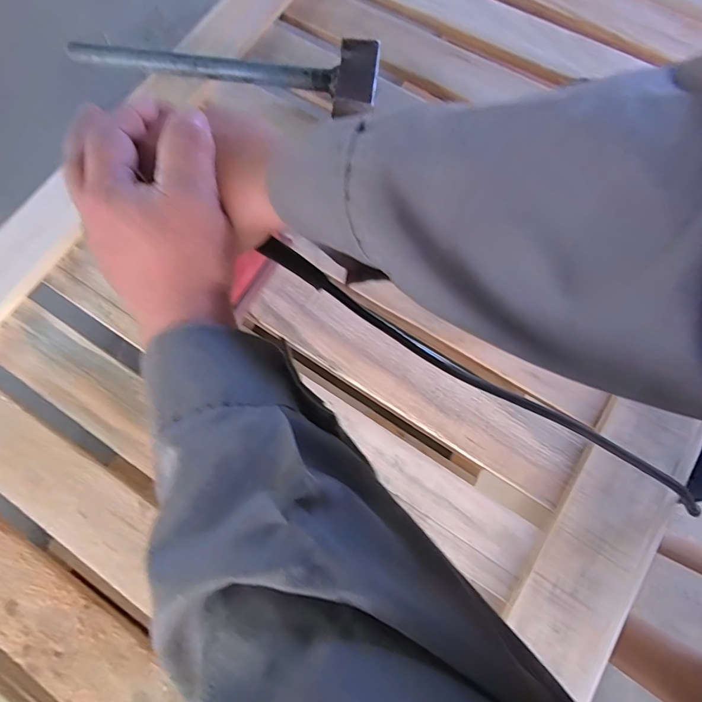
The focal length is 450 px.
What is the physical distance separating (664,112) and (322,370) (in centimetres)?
28.5

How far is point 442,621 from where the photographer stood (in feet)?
0.56

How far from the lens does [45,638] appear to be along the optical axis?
0.34 meters

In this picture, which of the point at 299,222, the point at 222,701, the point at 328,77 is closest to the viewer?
the point at 222,701

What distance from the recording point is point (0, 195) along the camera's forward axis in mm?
1282

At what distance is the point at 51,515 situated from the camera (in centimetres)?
36.6

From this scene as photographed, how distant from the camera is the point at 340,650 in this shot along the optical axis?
0.535 ft

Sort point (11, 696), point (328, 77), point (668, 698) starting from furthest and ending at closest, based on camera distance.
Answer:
point (668, 698) → point (328, 77) → point (11, 696)

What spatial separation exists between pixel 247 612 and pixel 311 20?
1.905ft

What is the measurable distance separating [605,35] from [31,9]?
143.7cm

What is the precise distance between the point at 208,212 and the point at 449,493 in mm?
271

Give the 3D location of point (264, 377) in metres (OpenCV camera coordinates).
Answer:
(-0.045, 0.014, 0.231)

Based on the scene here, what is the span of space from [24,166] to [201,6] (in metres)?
0.67

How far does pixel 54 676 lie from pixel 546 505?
1.297 ft

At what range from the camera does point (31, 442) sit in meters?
0.38

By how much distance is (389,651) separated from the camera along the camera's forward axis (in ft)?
0.54

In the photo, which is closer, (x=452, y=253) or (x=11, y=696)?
(x=452, y=253)

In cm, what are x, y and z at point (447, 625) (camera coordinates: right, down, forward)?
(3.7, 10.5, 17.1)

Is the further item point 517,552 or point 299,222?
point 517,552

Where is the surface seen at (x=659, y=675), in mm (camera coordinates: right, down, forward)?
(372, 391, 539)

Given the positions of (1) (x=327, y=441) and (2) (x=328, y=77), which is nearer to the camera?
(1) (x=327, y=441)

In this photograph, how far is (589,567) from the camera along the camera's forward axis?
32.7cm

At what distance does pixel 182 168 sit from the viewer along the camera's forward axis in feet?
0.77
